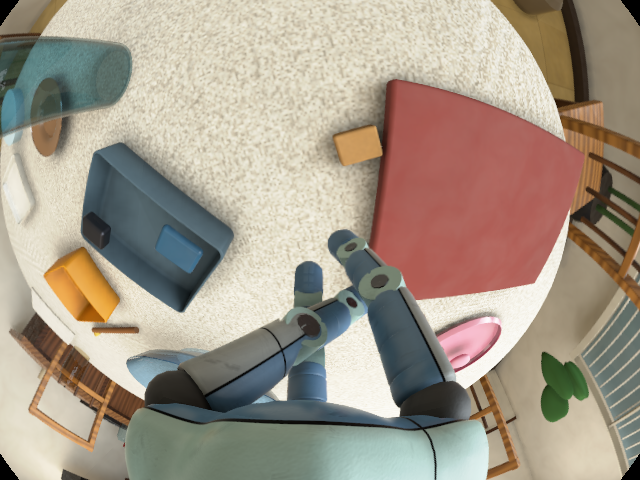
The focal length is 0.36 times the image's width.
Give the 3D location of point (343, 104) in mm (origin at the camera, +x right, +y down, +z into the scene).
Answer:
(21, -124, 186)

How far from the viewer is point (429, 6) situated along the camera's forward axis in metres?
0.12

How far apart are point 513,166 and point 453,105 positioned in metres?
0.11

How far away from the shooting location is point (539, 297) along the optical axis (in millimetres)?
369

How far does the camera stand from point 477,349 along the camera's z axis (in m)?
0.44

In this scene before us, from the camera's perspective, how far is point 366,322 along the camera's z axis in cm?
34.6

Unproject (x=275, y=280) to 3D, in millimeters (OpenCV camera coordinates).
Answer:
(-57, 52, 292)

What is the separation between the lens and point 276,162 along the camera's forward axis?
0.21 m

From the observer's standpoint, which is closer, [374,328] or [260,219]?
[374,328]

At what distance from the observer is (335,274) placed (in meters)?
0.29

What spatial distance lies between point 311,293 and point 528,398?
3.45 meters

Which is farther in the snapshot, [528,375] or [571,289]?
[528,375]

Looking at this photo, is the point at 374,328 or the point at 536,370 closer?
the point at 374,328

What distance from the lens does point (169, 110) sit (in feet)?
0.57

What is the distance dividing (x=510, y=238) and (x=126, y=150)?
1.611 feet

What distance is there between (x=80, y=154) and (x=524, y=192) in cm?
58.8

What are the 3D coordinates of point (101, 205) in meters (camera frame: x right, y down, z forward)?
(-0.299, -0.047, 0.215)

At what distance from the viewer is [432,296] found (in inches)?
11.46

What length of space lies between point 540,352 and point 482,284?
8.878ft

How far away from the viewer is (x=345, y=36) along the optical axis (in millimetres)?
150

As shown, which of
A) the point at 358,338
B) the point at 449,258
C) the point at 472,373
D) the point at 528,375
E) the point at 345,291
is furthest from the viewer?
the point at 528,375

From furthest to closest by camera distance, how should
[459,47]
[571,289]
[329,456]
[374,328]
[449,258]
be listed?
[571,289]
[449,258]
[459,47]
[374,328]
[329,456]
